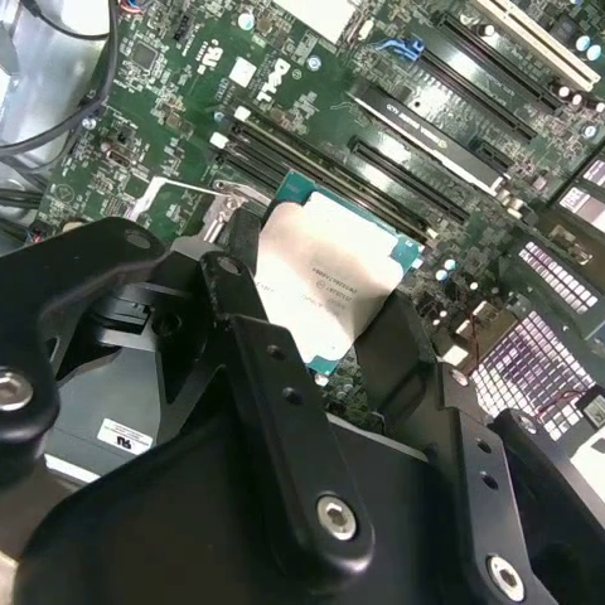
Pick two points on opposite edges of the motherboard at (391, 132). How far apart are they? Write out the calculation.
Physical size ≈ 29.3 cm
Edge pixels: (119, 66), (573, 176)
Size in pixels = √((573 − 119)² + (176 − 66)²) = 467 px
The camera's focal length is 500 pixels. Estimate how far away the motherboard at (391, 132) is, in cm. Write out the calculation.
Distance = focal length × physical size / size in pixels = 500 × 29.3 / 467 = 31.4 cm
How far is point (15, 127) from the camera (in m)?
0.321
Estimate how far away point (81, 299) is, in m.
0.084
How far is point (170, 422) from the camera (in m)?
0.100
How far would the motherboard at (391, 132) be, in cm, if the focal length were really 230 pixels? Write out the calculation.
Distance = focal length × physical size / size in pixels = 230 × 29.3 / 467 = 14.4 cm
